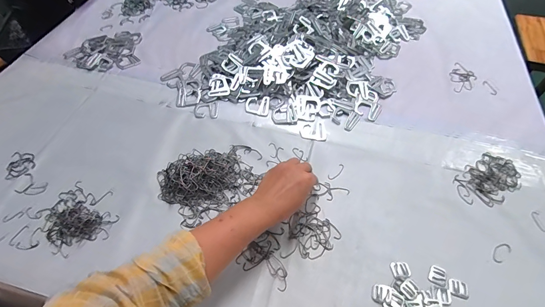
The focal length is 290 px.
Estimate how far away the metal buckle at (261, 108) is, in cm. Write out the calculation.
Opposite edges: (245, 106), (269, 106)
Actual size ≈ 5.2 cm
Size in pixels = 269 − 245 = 24 px
Depth = focal length × actual size ÷ size in pixels = 290 × 5.2 ÷ 24 = 62.8 cm
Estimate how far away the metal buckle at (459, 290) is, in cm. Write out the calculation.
Opposite edges: (447, 285), (468, 293)
Actual size ≈ 3.2 cm
Size in pixels = √((468 − 447)² + (293 − 285)²) = 22 px
Depth = focal length × actual size ÷ size in pixels = 290 × 3.2 ÷ 22 = 42.2 cm
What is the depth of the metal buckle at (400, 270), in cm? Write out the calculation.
Opposite edges: (390, 270), (410, 270)
Actual size ≈ 2.9 cm
Size in pixels = 410 − 390 = 20 px
Depth = focal length × actual size ÷ size in pixels = 290 × 2.9 ÷ 20 = 42.0 cm
